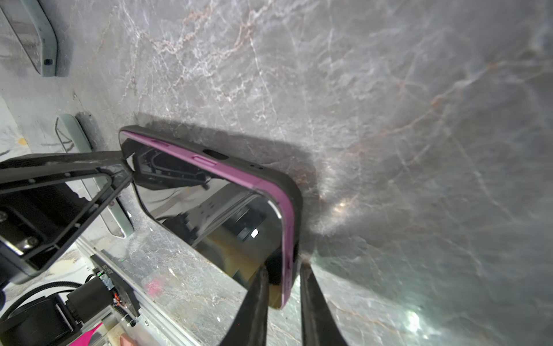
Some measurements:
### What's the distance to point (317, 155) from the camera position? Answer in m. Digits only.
0.081

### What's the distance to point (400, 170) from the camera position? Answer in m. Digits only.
0.067

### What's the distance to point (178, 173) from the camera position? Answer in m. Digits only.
0.114

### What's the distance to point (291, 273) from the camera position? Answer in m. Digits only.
0.094

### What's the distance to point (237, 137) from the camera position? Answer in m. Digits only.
0.102

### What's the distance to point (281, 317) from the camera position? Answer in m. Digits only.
0.136

